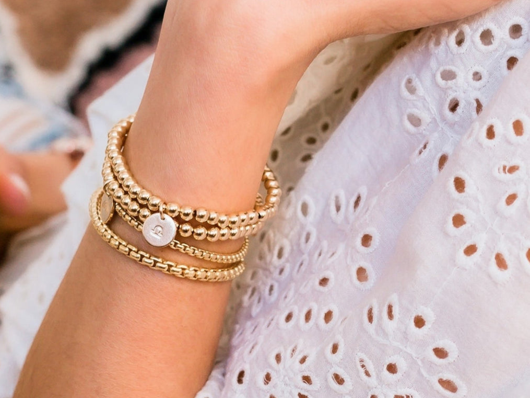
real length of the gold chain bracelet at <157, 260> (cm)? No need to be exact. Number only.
6
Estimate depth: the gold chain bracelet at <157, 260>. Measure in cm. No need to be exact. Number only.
43
